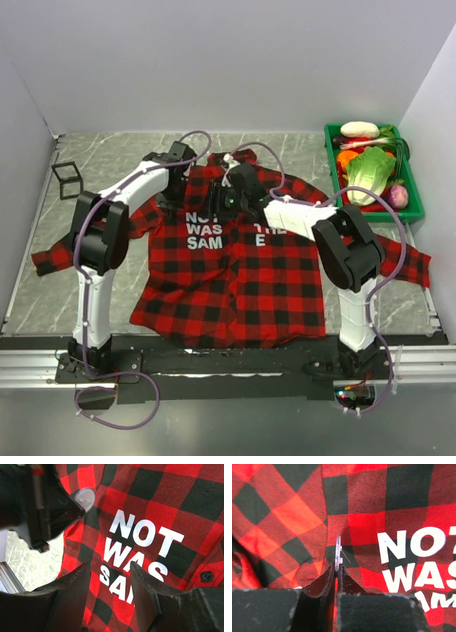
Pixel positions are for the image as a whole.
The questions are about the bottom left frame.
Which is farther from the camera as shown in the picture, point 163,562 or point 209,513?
point 163,562

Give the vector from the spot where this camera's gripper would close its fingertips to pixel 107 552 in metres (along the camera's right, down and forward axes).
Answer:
(-0.007, -0.010, 0.074)

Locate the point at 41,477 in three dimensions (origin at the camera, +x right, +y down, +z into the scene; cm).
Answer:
(-5.6, -5.3, 10.4)

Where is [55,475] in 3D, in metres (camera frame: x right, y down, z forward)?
(-0.054, -0.066, 0.125)

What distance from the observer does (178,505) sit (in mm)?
160

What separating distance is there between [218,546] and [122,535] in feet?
0.393

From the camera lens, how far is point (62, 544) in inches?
12.33

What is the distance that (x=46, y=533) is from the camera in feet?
0.491

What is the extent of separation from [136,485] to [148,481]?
16 millimetres

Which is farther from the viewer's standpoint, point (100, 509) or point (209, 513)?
point (100, 509)

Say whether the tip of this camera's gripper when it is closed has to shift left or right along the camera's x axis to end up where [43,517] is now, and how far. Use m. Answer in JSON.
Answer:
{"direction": "left", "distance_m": 0.065}

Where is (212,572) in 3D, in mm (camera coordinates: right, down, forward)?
(106, 28, 147)

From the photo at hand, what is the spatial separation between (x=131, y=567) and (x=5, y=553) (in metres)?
0.643

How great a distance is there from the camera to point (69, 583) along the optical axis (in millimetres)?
87

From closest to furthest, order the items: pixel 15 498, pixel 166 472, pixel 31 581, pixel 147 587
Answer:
pixel 147 587
pixel 15 498
pixel 166 472
pixel 31 581

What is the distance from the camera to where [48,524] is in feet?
0.472

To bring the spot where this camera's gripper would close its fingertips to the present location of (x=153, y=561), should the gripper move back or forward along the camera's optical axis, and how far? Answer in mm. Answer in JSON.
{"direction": "forward", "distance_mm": 38}

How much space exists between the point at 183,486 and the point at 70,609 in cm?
16.7

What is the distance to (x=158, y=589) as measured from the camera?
0.074 metres

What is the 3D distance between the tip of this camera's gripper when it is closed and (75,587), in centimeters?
5.9

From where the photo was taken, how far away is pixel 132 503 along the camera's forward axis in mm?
197

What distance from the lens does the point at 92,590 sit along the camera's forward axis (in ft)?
0.859

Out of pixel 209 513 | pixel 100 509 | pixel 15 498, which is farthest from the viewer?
pixel 100 509

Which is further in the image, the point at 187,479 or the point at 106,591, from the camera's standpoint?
the point at 106,591

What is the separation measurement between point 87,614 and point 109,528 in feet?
0.590

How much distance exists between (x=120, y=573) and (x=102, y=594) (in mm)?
61

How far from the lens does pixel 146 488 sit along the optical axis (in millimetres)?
182
